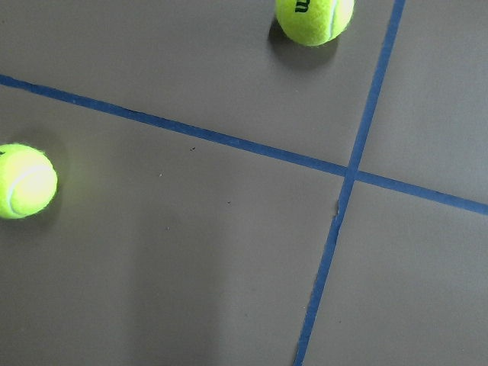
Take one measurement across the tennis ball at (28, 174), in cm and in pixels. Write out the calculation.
True size ~ 6.2 cm
Edge pixels: (28, 146), (28, 215)
Size in the image = 215 - 146 = 69 px
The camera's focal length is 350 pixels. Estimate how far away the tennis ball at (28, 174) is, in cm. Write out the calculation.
Depth = focal length * true size / size in the image = 350 * 6.2 / 69 = 31.4 cm
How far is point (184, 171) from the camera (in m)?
0.35
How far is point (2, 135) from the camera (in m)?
0.36
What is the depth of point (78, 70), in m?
0.35
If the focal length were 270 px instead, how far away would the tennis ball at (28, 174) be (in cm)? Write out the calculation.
Depth = focal length * true size / size in the image = 270 * 6.2 / 69 = 24.3 cm
